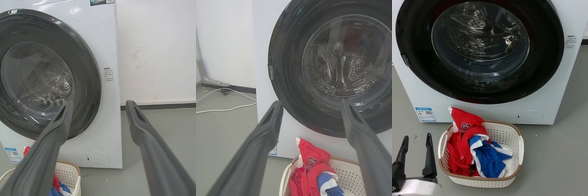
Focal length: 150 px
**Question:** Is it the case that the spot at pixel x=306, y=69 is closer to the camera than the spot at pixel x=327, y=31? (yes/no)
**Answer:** no

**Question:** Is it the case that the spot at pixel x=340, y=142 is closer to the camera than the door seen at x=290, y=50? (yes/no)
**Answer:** no

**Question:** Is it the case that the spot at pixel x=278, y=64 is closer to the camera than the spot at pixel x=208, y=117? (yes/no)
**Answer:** yes

